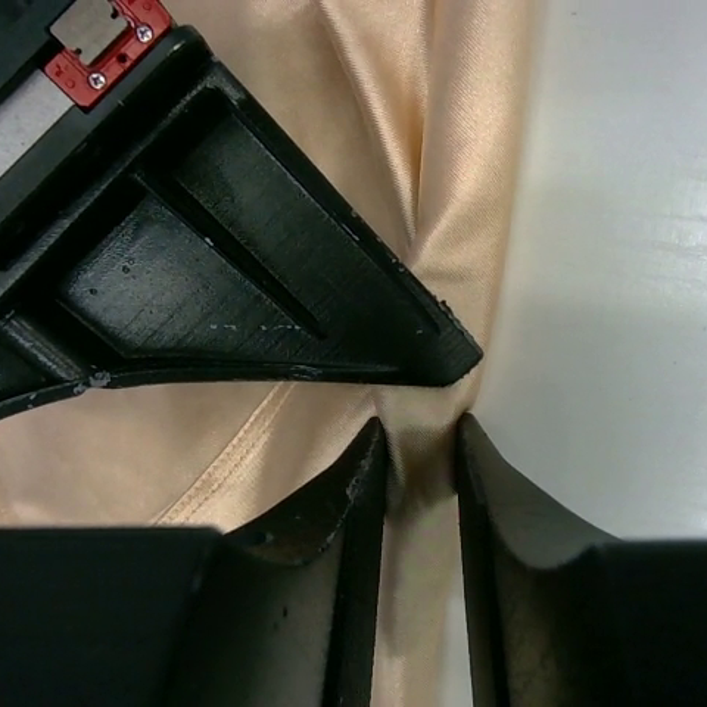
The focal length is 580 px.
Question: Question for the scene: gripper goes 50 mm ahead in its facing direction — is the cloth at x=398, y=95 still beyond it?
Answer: Yes

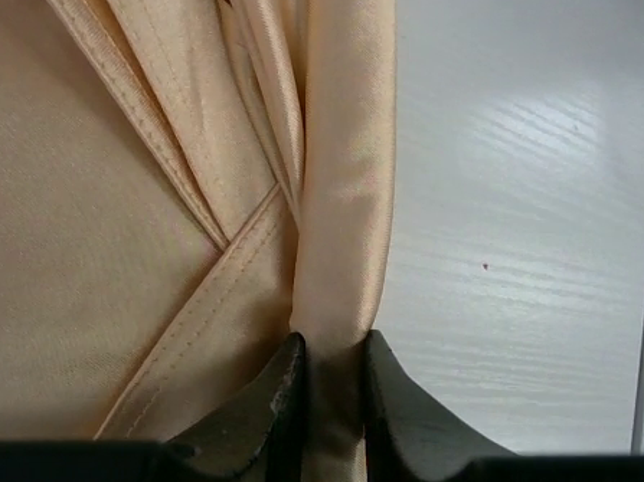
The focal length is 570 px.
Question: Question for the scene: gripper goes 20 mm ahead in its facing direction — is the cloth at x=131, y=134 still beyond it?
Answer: Yes

